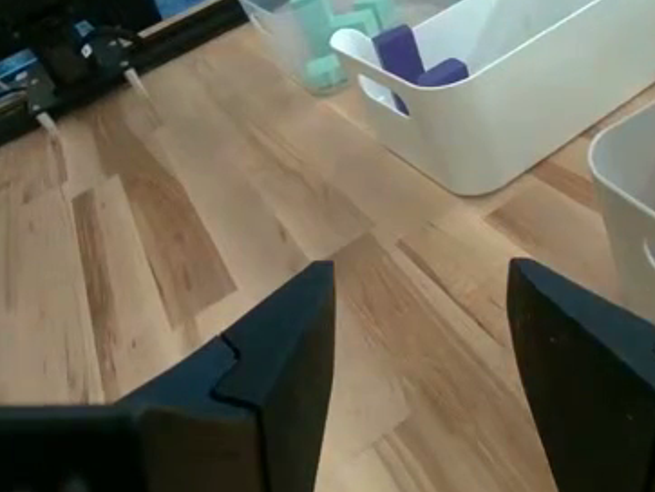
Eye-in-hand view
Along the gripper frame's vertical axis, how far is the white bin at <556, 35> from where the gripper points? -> 2.0 cm up
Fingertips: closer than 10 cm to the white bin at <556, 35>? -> no
